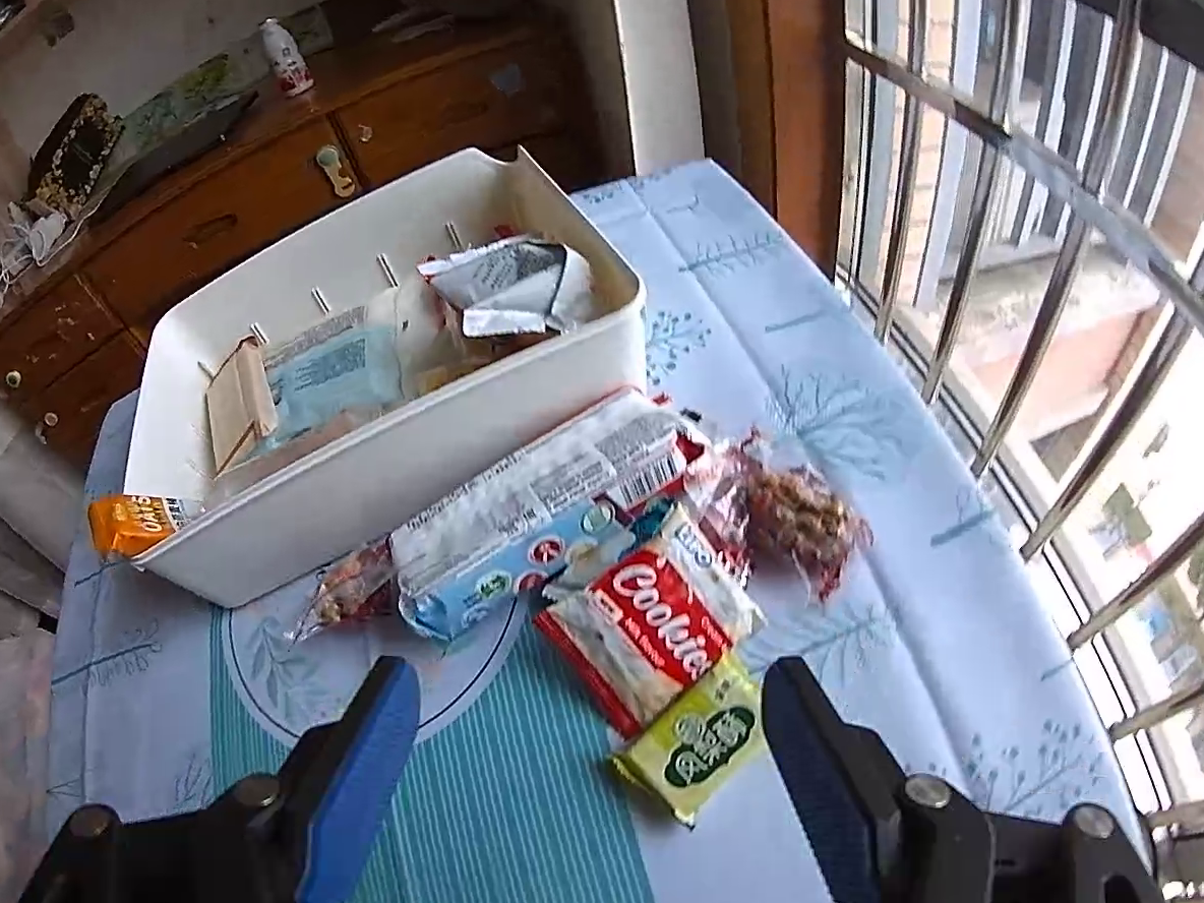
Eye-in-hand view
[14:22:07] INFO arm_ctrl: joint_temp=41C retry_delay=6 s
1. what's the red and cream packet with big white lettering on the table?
It's a packet of cookies.
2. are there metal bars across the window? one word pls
Yes
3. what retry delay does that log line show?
The retry delay is 6 s.
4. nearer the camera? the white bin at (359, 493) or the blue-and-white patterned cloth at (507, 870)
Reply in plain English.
Closer: the blue-and-white patterned cloth
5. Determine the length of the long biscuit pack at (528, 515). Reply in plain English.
Approximately 15.1 centimetres.
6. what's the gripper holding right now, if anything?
nothing, jaws are open
